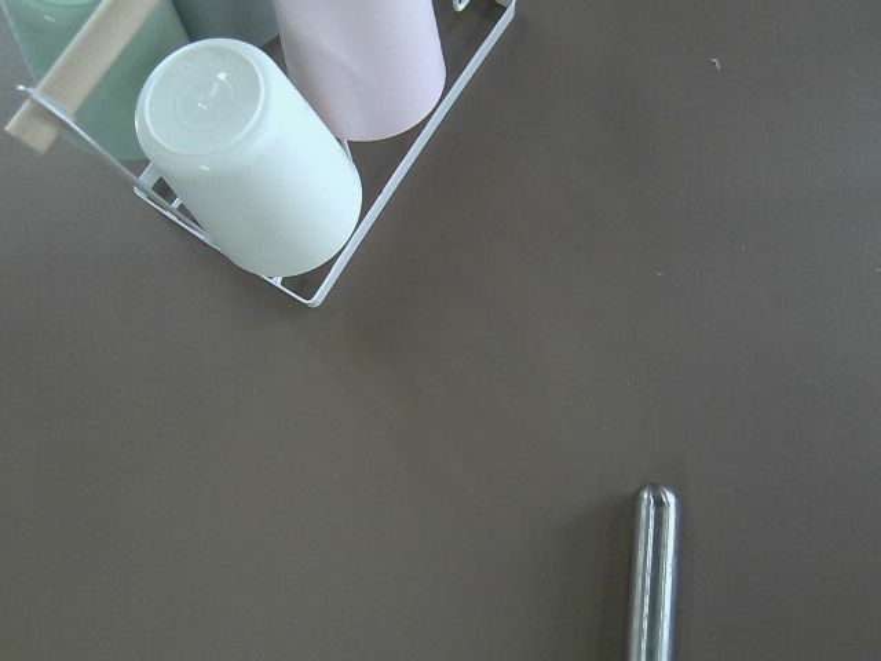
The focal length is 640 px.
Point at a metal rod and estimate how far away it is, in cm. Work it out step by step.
Pixel: (653, 554)
Edges: (630, 572), (674, 574)
Size in the image = √((674 - 630)² + (574 - 572)²) = 44 px
Actual size ≈ 2.2 cm
Depth = focal length × actual size / size in the image = 640 × 2.2 / 44 = 32.0 cm
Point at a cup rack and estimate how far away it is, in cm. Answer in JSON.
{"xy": [142, 185], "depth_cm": 27.6}
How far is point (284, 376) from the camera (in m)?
0.374
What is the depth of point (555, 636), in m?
0.346
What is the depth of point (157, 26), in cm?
26.8
